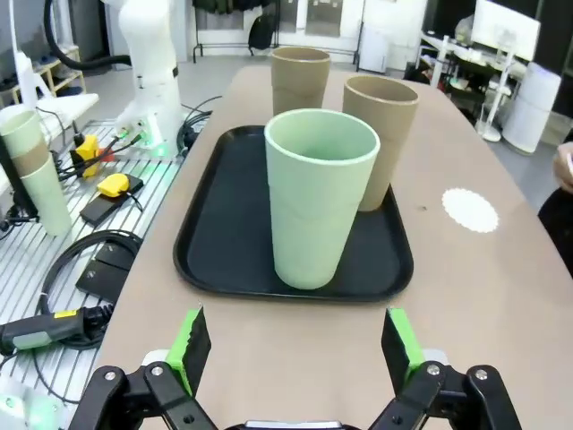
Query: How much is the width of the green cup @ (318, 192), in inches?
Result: 2.9 in.
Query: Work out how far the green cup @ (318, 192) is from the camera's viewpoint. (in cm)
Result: 22.3 cm.
